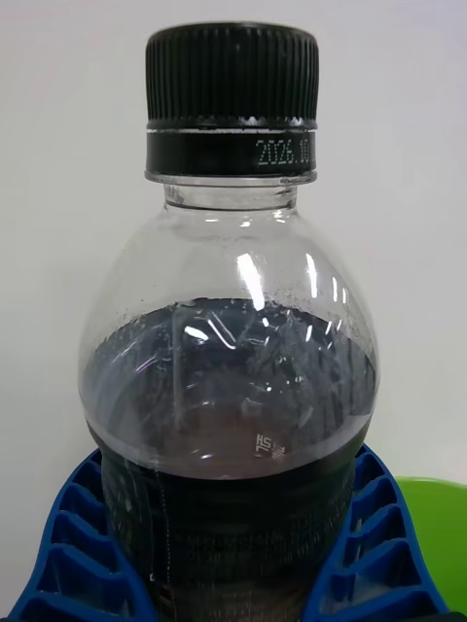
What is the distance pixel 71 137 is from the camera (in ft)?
0.677

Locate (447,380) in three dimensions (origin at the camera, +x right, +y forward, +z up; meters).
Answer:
(0.223, 0.394, -0.070)

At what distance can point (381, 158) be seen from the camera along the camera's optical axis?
0.298 m

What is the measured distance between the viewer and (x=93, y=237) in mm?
213

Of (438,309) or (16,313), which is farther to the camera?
(438,309)

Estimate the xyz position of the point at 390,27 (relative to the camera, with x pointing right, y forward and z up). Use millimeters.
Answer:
(121, 290, 219)

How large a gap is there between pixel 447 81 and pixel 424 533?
36.7 centimetres

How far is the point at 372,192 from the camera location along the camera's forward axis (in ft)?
0.977

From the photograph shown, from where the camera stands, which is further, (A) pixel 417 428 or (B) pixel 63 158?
(A) pixel 417 428

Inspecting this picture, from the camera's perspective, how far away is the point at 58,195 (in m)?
0.206

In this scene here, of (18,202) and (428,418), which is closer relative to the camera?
(18,202)

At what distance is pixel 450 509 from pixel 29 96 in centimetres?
40.8

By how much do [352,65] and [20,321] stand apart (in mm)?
287

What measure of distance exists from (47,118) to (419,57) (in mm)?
283

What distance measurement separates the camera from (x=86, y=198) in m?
0.210

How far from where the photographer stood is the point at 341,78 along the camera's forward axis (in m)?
0.278

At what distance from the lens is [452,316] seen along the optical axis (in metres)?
0.373

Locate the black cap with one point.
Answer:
(232,84)
